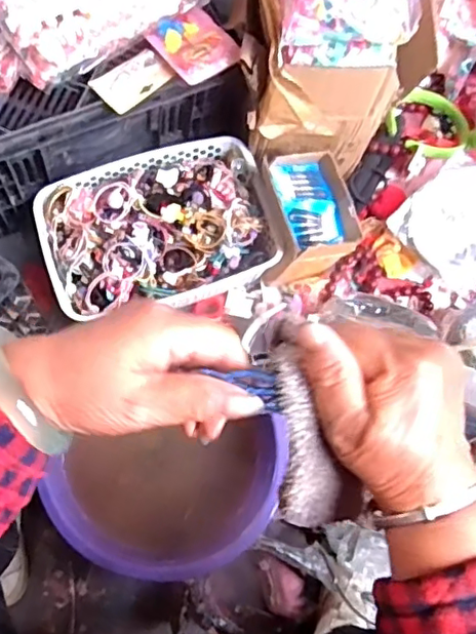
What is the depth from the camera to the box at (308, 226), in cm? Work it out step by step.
Edge pixels: (310, 152), (310, 279)
Actual size across the line of sight ≈ 16.5 cm
Apparent size = 279 − 152 = 127 px
Focal length ≈ 600 px
Distance = focal length × actual size ÷ apparent size = 600 × 16.5 ÷ 127 = 78.0 cm
